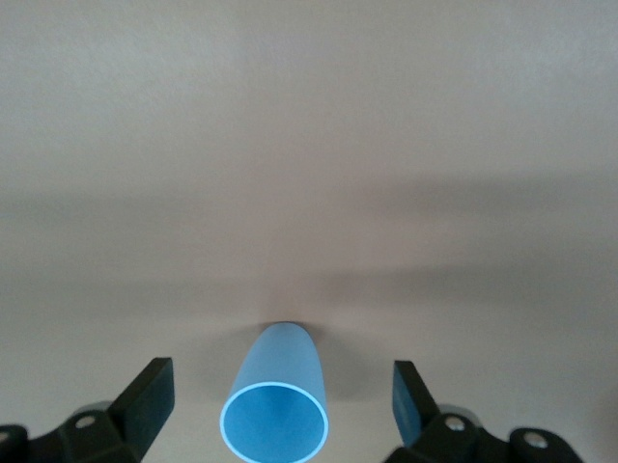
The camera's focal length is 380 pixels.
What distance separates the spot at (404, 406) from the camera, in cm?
around 12.9 cm
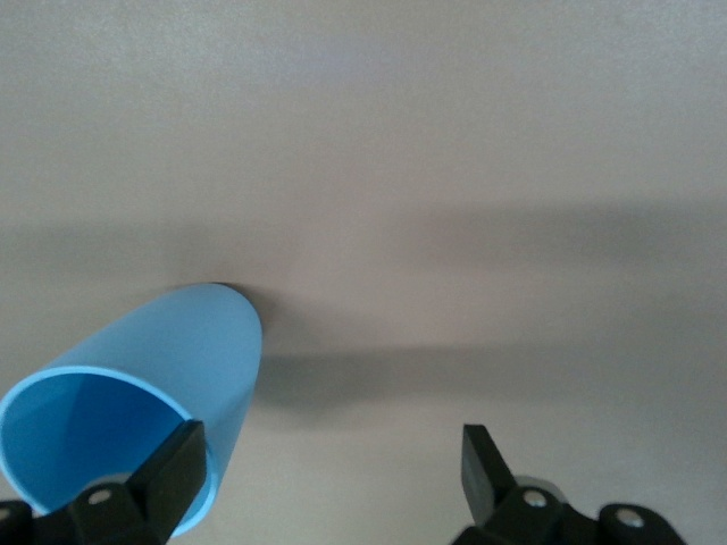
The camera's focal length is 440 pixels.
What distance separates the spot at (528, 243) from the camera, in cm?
around 22.1 cm
